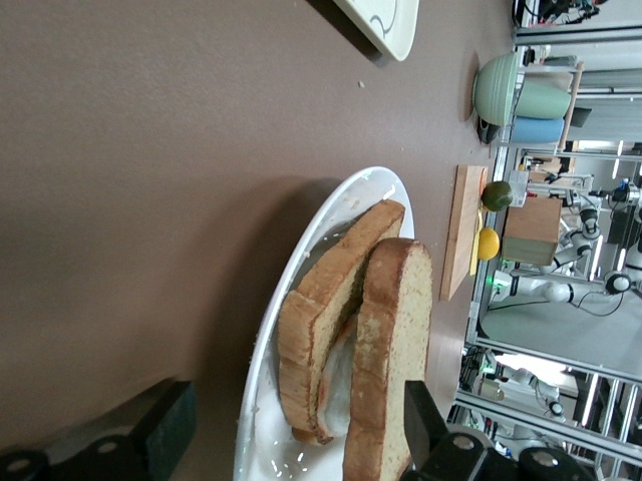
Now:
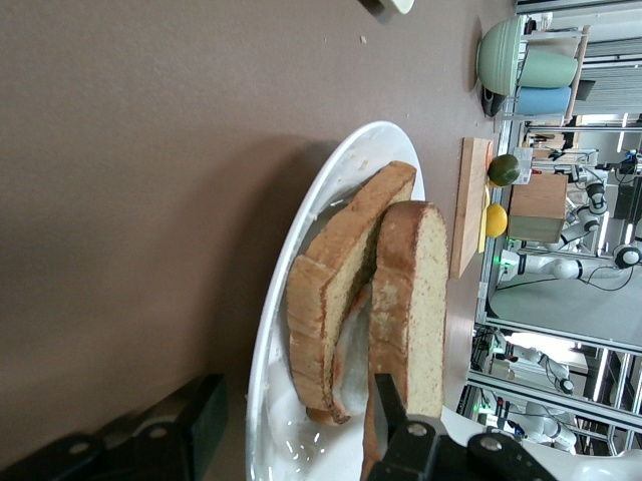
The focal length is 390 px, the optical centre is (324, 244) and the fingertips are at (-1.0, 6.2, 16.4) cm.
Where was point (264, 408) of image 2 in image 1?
[253, 427]
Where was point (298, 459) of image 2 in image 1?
[281, 477]
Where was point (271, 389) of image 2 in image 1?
[260, 409]
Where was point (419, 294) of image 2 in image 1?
[401, 327]
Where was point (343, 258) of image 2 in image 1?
[331, 293]
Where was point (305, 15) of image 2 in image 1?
[307, 68]
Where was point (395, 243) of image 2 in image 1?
[381, 279]
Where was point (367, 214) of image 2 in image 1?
[356, 252]
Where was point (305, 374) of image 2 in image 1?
[292, 397]
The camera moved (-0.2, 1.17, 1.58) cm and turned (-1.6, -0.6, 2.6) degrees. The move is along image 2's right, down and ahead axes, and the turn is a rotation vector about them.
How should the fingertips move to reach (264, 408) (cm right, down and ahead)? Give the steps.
Same point in image 1: (253, 427)
Lens distortion: small
Corrected for the turn = (253, 427) rotated by (1.6, 0.6, -2.6) degrees = (266, 416)
Disparity in y = 416 - 408 = 8 px, too small to triangulate
Depth by eye ~ 15.3 cm
Right of the camera = (x - centre x) * depth / focal length = (264 - 324) * 15.3 / 390 = -2.4 cm
Down from the camera = (y - centre y) * depth / focal length = (408 - 244) * 15.3 / 390 = 6.4 cm
Offset = (right, down, depth) - fingertips = (-2.4, 6.4, 15.3) - (-1.0, 6.2, 16.4) = (-1.4, 0.2, -1.1) cm
Between the fingers? yes
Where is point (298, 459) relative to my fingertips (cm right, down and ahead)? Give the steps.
Same point in image 1: (281, 477)
Lens distortion: small
Corrected for the turn = (281, 477) rotated by (1.6, 0.6, -2.6) degrees = (296, 464)
Disparity in y = 464 - 459 = 5 px, too small to triangulate
Depth by eye ~ 20.1 cm
Right of the camera = (x - centre x) * depth / focal length = (298 - 324) * 20.1 / 390 = -1.3 cm
Down from the camera = (y - centre y) * depth / focal length = (459 - 244) * 20.1 / 390 = 11.1 cm
Offset = (right, down, depth) - fingertips = (-1.3, 11.1, 20.1) - (-1.0, 6.2, 16.4) = (-0.3, 4.9, 3.7) cm
Between the fingers? no
